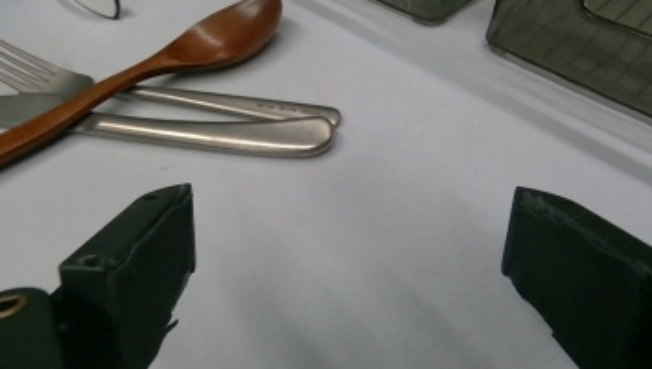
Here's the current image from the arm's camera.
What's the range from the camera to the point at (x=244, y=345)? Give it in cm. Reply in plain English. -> From where the picture was taken, the point at (x=244, y=345) is about 12.1 centimeters away.
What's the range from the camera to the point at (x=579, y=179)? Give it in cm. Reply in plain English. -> From where the picture was taken, the point at (x=579, y=179) is about 15.0 centimeters away.
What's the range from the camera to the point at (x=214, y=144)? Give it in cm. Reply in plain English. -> From where the picture was taken, the point at (x=214, y=144) is about 16.7 centimeters away.
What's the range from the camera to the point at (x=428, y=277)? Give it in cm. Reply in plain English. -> From where the picture was taken, the point at (x=428, y=277) is about 13.0 centimeters away.
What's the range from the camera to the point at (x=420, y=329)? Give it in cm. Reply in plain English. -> From where the picture was taken, the point at (x=420, y=329) is about 12.1 centimeters away.
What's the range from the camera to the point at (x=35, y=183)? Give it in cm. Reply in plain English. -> From where the picture was taken, the point at (x=35, y=183) is about 16.4 centimeters away.
